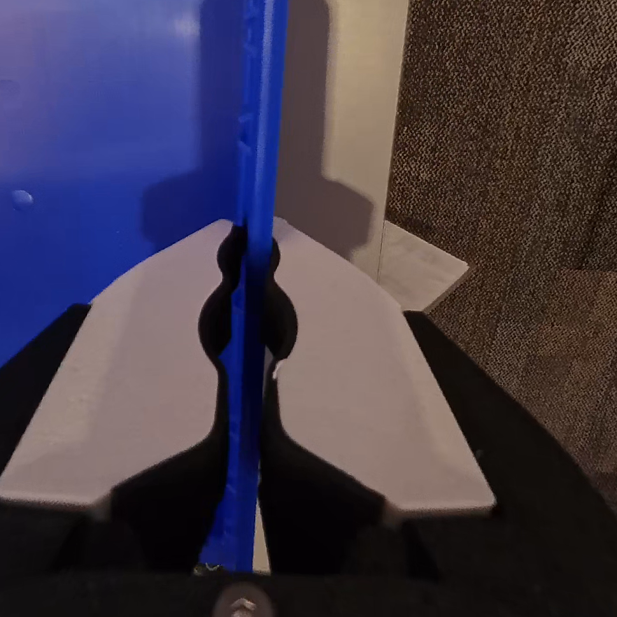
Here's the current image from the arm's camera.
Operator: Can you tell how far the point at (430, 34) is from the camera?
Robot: 32.8 inches.
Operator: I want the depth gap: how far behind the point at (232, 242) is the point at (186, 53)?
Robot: 2.5 inches.
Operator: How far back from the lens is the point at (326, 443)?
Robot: 2.9 inches.
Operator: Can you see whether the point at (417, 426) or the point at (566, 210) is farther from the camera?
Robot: The point at (566, 210).
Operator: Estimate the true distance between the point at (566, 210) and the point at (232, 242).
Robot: 40.0 inches.
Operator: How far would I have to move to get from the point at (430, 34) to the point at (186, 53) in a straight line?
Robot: 31.0 inches.
